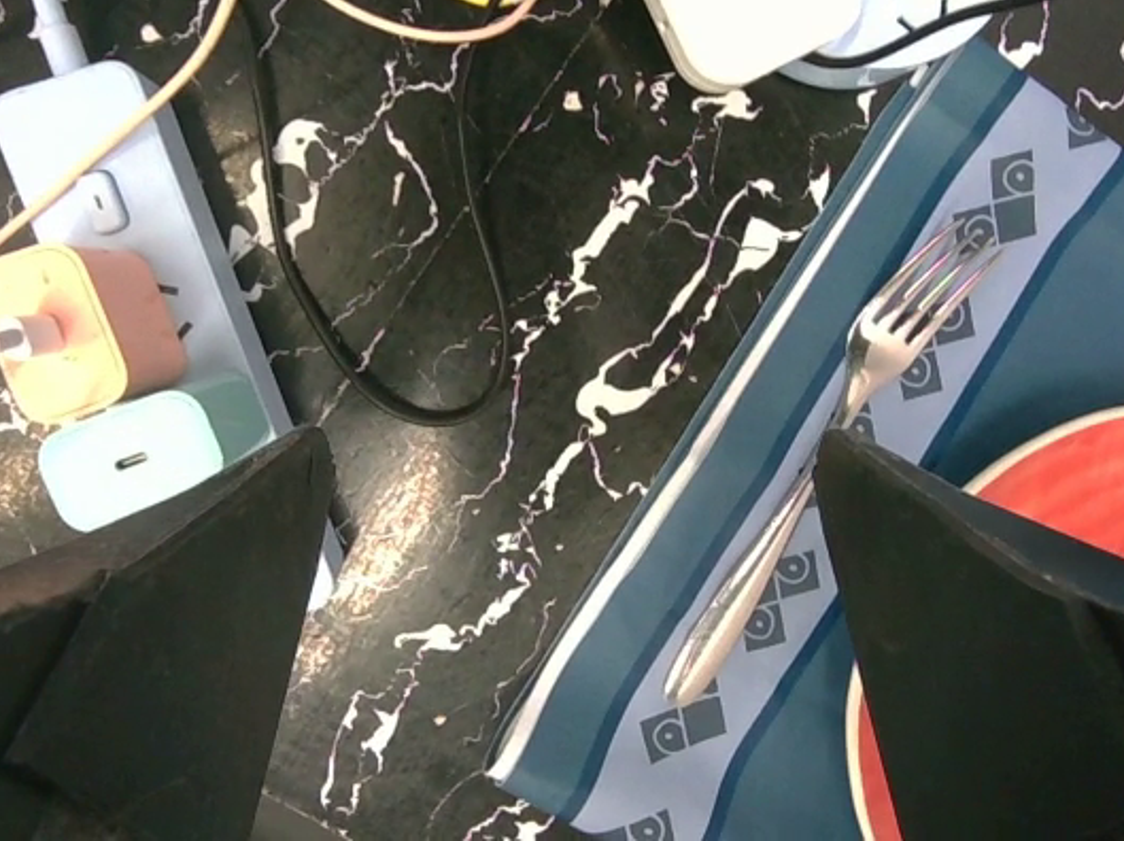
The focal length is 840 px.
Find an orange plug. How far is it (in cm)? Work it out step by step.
Pixel: (117, 342)
Endpoints: (49, 245), (107, 405)
Size in pixels = sqrt((107 - 49)^2 + (405 - 245)^2) = 170 px
Actual size ≈ 4.1 cm
Depth = focal length * actual size / size in pixels = 840 * 4.1 / 170 = 20.3 cm
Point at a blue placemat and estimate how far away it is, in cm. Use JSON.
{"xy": [1114, 300], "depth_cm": 30.1}
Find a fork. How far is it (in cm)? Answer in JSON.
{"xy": [910, 309], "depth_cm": 29.2}
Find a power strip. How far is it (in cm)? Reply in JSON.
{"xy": [141, 202], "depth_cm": 24.0}
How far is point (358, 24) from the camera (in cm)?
26.9
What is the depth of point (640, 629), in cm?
29.3
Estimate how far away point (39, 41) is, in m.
0.26
